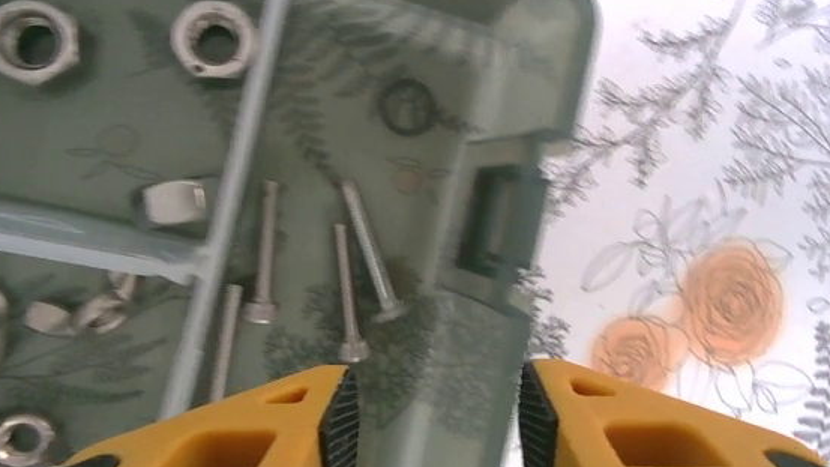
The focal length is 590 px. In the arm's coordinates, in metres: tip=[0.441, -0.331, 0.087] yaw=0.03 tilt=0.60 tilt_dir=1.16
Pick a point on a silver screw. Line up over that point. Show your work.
Silver screw: at (392, 308)
Spot straight below the gripper: (368, 327)
Gap right in the picture ≈ 0.006 m
Gap up in the picture ≈ 0.005 m
Picture right, in the arm's axes = (cos(yaw), sin(yaw)) = (cos(0.03), sin(0.03)) = (1.000, 0.030)
Picture up, in the arm's axes = (-sin(yaw), cos(yaw)) = (-0.030, 1.000)
Move = gap right × picture right + gap up × picture up = 0.006 × (1.000, 0.030) + 0.005 × (-0.030, 1.000) = (0.006, 0.005) m
New position = tip + move = (0.441, -0.331) + (0.006, 0.005) = (0.447, -0.326) m
Length of the move = √(0.006² + 0.005²) = 0.008 m
Already lined up (within 0.02 m)? 0.008 < 0.02, so yes
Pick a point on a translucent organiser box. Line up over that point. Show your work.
Translucent organiser box: at (422, 59)
Spot straight below the gripper: (368, 327)
Gap right in the picture ≈ 0.015 m
Gap up in the picture ≈ 0.074 m
Picture right, in the arm's axes = (cos(yaw), sin(yaw)) = (cos(0.03), sin(0.03)) = (1.000, 0.030)
Picture up, in the arm's axes = (-sin(yaw), cos(yaw)) = (-0.030, 1.000)
Move = gap right × picture right + gap up × picture up = 0.015 × (1.000, 0.030) + 0.074 × (-0.030, 1.000) = (0.013, 0.074) m
New position = tip + move = (0.441, -0.331) + (0.013, 0.074) = (0.454, -0.257) m
Length of the move = √(0.013² + 0.074²) = 0.075 m
Already lined up (within 0.02 m)? 0.075 ≥ 0.02, so no
